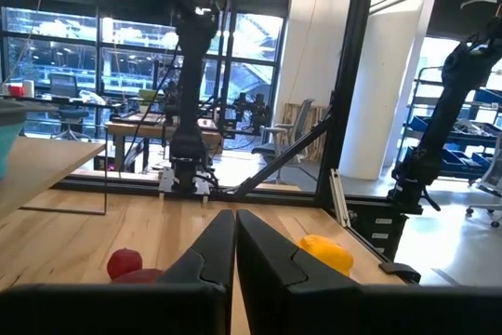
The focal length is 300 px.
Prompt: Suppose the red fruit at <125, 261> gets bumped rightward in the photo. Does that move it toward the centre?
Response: yes

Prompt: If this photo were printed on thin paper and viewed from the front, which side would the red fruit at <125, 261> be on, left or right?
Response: left

